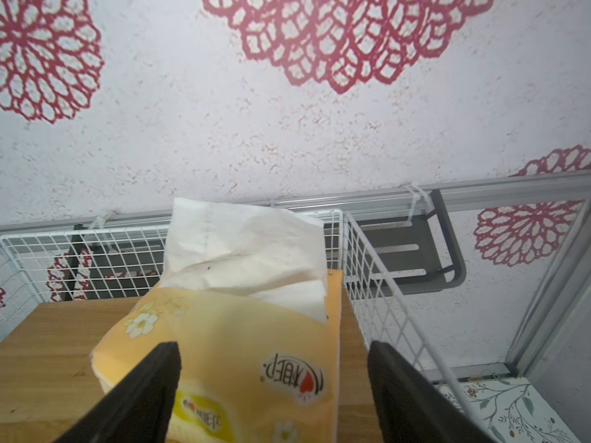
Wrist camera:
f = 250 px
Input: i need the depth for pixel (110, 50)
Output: Pixel (110, 50) has a depth from the camera of 10.0 inches.
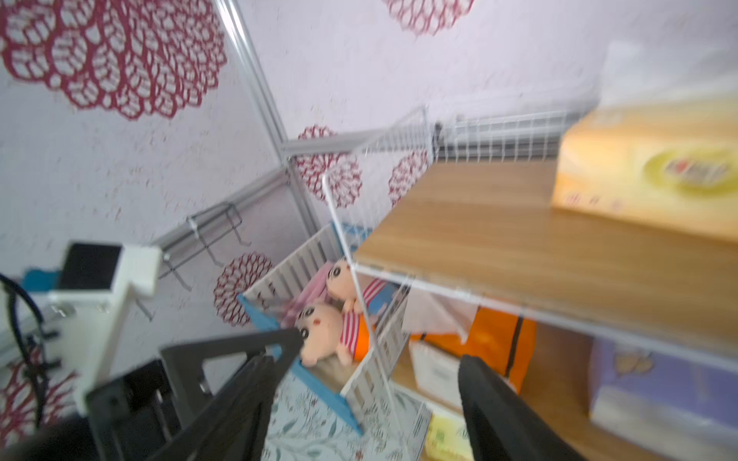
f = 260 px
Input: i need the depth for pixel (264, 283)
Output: Pixel (264, 283) has a depth from the camera of 23.7 inches.
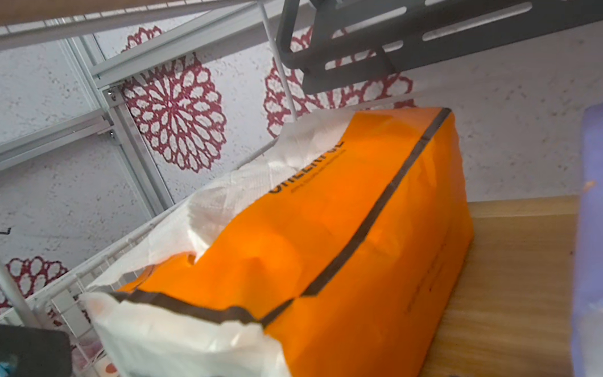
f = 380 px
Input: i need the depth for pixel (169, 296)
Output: Pixel (169, 296) has a depth from the camera of 4.5 inches.
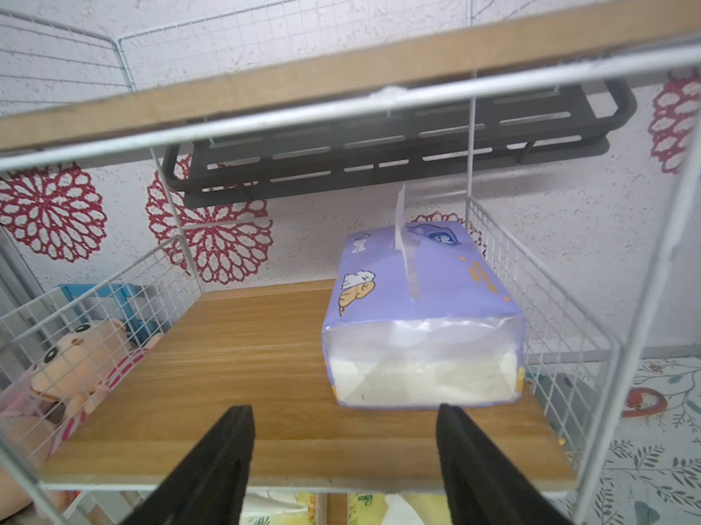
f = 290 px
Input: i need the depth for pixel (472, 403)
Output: Pixel (472, 403) has a depth from the camera of 6.6 inches.
